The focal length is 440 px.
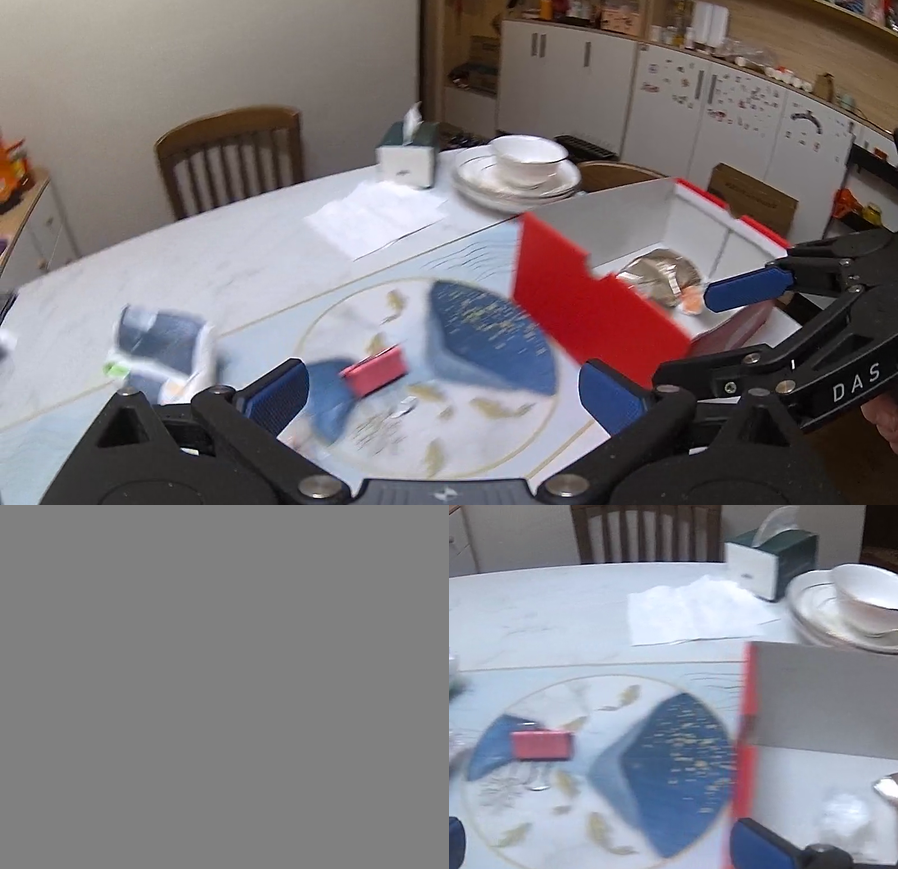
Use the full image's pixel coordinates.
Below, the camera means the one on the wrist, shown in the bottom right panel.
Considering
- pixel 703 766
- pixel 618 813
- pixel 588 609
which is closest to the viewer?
pixel 618 813

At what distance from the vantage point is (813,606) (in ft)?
1.761

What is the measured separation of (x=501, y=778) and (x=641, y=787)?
0.125 meters

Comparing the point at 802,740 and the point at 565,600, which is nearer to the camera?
the point at 802,740

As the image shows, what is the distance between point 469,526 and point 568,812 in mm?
1274

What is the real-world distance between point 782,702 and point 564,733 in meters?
0.189

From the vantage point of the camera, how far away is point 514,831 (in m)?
0.323

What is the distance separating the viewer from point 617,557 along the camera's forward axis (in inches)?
54.05

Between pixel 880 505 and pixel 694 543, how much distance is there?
2177mm

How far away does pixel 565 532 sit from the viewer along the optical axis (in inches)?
52.11

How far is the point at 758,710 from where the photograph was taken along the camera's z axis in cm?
37.5

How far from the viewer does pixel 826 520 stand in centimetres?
131.3

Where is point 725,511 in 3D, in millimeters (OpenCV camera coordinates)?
(177, -543, 1302)

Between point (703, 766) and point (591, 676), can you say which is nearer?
point (703, 766)

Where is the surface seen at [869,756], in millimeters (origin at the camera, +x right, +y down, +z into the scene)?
(186, 61, 385)

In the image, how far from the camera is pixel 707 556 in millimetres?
1287

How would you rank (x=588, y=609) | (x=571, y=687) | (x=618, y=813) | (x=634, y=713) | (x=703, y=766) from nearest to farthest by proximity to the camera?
(x=618, y=813) → (x=703, y=766) → (x=634, y=713) → (x=571, y=687) → (x=588, y=609)

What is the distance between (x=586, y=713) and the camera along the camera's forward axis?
440 mm

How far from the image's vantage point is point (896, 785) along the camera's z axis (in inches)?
13.17

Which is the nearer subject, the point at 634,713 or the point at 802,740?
the point at 802,740

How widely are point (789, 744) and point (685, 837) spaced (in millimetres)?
132

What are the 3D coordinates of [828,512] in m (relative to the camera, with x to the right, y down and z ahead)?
(0.516, -0.561, 1.297)

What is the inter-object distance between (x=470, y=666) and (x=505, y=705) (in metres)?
0.108
